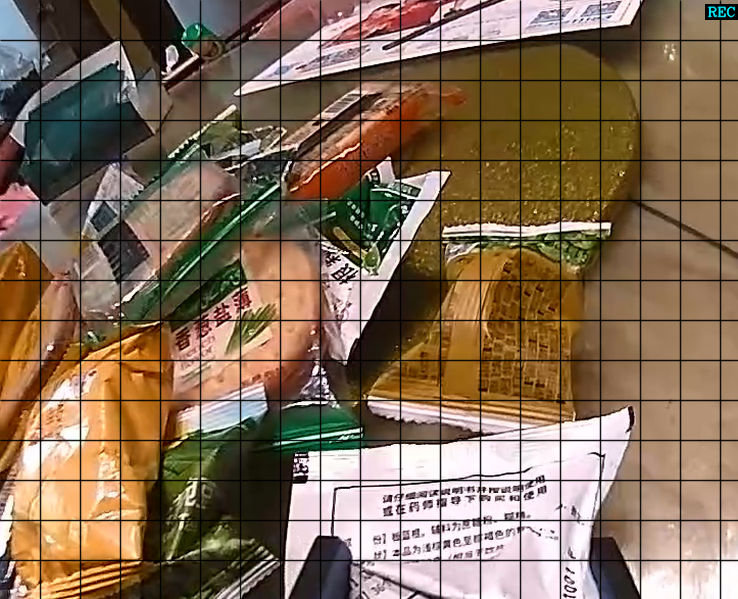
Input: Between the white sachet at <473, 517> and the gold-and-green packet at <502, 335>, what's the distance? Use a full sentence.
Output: The real-world distance between the white sachet at <473, 517> and the gold-and-green packet at <502, 335> is approximately 4.8 centimeters.
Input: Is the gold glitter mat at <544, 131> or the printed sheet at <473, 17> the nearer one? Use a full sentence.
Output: Checking the gold glitter mat at <544, 131> against the printed sheet at <473, 17>, the one with less depth is the gold glitter mat.
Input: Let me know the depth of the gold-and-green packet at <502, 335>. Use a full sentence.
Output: The gold-and-green packet at <502, 335> lies at roughly 15.1 centimeters from the camera.
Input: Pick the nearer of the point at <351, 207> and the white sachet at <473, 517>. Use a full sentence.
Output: Comparing the point at <351, 207> and the white sachet at <473, 517>, the smaller distance from the camera belongs to the white sachet at <473, 517>.
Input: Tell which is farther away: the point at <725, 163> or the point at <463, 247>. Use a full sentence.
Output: Between the point at <725, 163> and the point at <463, 247>, the greater distance from the camera belongs to the point at <725, 163>.
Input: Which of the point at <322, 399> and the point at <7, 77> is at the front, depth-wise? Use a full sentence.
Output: Of the point at <322, 399> and the point at <7, 77>, the camera is closer to the point at <322, 399>.
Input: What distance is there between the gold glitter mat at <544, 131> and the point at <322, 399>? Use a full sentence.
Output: The distance of the gold glitter mat at <544, 131> from the point at <322, 399> is about 16.4 centimeters.
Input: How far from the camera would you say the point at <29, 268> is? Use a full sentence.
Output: The depth of the point at <29, 268> is 34.1 centimeters.
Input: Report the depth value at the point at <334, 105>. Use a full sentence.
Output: The depth of the point at <334, 105> is 31.7 centimeters.
